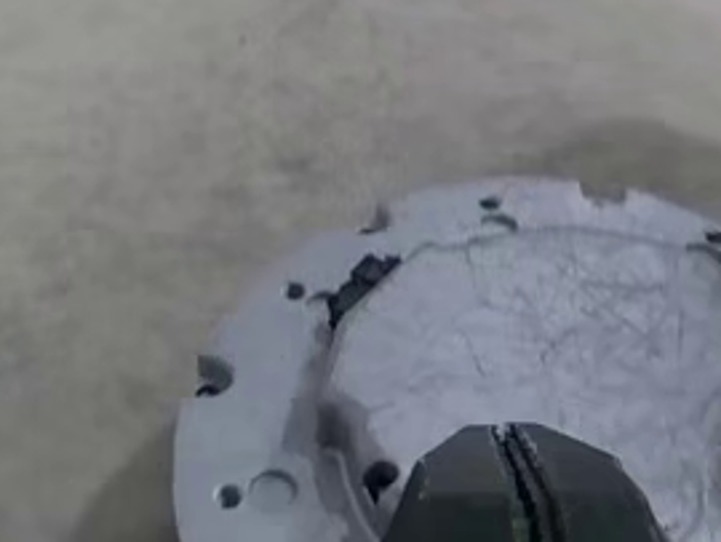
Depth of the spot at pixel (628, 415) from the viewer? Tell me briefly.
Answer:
Approximately 11.3 cm.
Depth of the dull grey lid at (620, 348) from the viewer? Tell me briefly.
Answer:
Approximately 12.0 cm.
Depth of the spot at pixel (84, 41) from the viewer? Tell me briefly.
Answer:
Approximately 22.6 cm.
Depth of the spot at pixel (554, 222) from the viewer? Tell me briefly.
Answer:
Approximately 13.6 cm.
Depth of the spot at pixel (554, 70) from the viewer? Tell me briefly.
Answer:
Approximately 22.3 cm.
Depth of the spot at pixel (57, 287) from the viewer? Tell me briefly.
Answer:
Approximately 17.1 cm.
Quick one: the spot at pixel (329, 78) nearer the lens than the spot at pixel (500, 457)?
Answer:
No.
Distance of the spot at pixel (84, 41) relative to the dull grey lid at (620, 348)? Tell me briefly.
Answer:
Somewhere around 14.8 cm.
